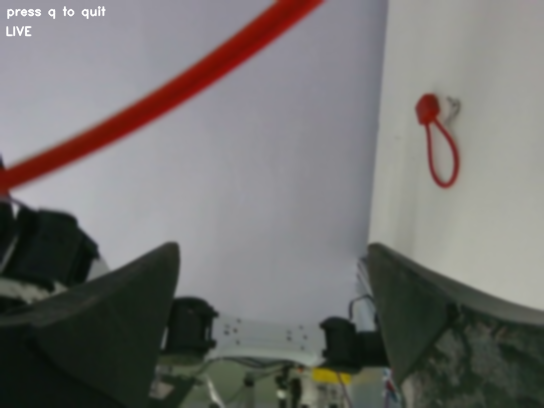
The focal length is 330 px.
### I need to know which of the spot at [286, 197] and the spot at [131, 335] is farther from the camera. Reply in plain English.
That's the spot at [286, 197].

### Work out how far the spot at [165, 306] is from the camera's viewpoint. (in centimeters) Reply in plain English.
The spot at [165, 306] sits about 13cm away.

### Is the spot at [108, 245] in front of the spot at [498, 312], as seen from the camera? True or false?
false

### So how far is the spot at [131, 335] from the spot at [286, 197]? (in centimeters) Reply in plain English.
~75cm

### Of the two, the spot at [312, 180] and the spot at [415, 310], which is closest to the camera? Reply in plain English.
The spot at [415, 310] is the nearer one.

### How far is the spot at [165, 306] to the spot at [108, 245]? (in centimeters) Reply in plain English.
I'd say 84cm.

